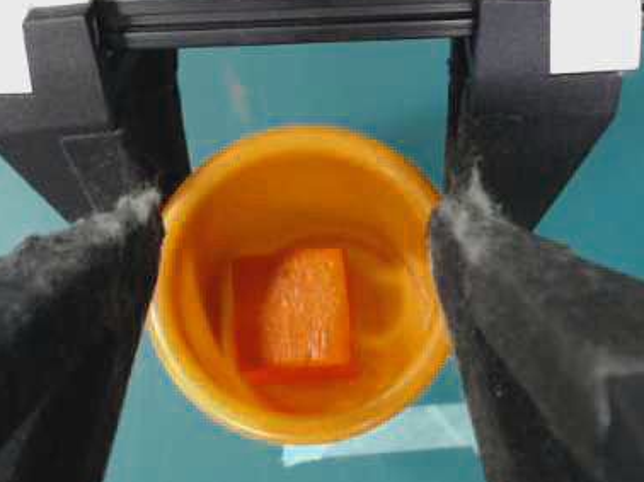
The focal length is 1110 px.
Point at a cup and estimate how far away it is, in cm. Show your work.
Pixel: (205, 271)
Endpoints: (280, 128), (310, 443)
Size in the image = sqrt((310 - 280)**2 + (443 - 128)**2) = 316 px
Real size ~ 4.6 cm
Depth = focal length * real size / size in the image = 1110 * 4.6 / 316 = 16.2 cm
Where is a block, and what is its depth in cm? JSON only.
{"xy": [302, 307], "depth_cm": 16.9}
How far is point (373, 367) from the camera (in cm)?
16.7
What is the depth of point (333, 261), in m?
0.170
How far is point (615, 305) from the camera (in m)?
0.105
